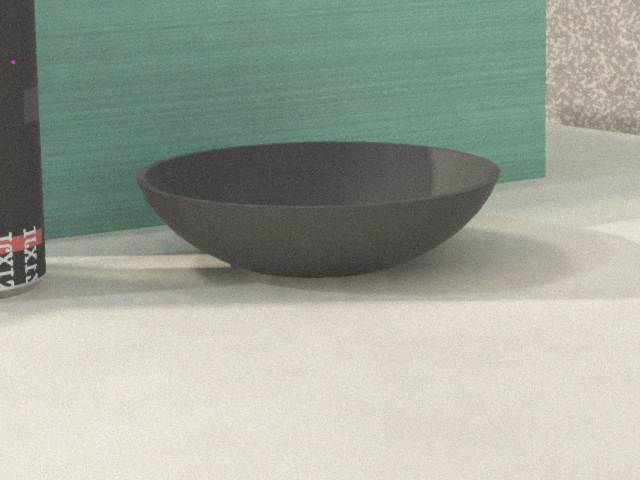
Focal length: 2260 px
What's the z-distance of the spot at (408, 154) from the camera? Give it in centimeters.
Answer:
88.1 centimetres.
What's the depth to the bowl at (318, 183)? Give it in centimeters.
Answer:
88.7 centimetres.
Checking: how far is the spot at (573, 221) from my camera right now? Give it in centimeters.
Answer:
89.7 centimetres.
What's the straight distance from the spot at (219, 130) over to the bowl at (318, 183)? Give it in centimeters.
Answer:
5.0 centimetres.
